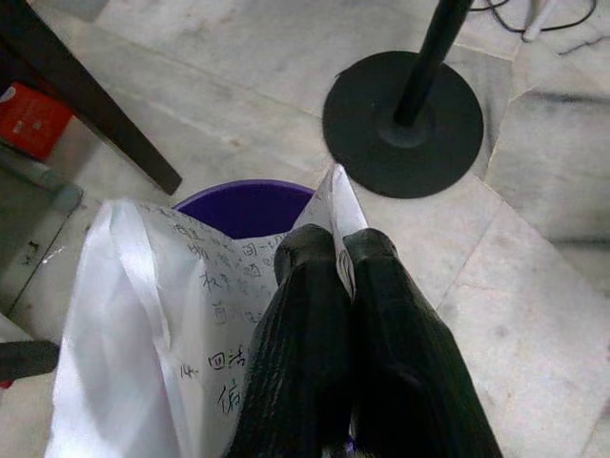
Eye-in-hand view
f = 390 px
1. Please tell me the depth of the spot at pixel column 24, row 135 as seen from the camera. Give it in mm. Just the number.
683
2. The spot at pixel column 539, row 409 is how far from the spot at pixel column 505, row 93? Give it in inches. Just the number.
21.7
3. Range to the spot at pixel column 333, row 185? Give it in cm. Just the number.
10.8
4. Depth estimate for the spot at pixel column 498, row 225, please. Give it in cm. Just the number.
68.1
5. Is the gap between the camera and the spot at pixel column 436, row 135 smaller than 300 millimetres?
Nope
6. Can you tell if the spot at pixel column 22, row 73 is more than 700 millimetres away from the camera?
Nope
